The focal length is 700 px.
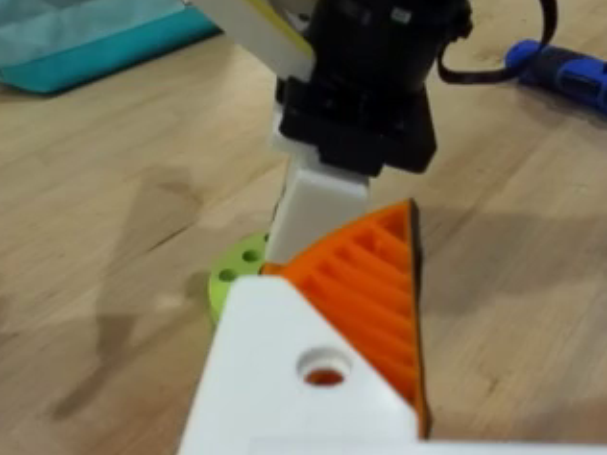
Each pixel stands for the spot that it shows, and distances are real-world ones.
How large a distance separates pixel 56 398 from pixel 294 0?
0.21 meters

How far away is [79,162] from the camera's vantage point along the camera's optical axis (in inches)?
19.95

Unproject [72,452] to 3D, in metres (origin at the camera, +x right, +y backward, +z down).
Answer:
(-0.098, -0.328, 0.097)

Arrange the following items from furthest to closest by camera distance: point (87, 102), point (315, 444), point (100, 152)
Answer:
1. point (87, 102)
2. point (100, 152)
3. point (315, 444)

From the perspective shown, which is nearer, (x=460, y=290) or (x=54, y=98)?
(x=460, y=290)

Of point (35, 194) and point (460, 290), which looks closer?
point (460, 290)

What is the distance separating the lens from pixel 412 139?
28.5 cm

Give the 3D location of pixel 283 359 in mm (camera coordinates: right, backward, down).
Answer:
(-3, -112, 21)

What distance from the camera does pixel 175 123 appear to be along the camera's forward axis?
1.803 ft

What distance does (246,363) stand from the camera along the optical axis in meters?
0.11

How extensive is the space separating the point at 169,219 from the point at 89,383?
128 millimetres

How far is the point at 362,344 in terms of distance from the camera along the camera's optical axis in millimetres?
120

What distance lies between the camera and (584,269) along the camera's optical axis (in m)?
0.42

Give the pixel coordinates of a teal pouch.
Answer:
(73, 14)

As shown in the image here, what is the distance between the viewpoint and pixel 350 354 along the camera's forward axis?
11.2cm

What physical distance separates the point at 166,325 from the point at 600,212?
0.962ft

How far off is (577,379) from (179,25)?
46.1cm

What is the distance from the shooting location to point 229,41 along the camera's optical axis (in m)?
0.67
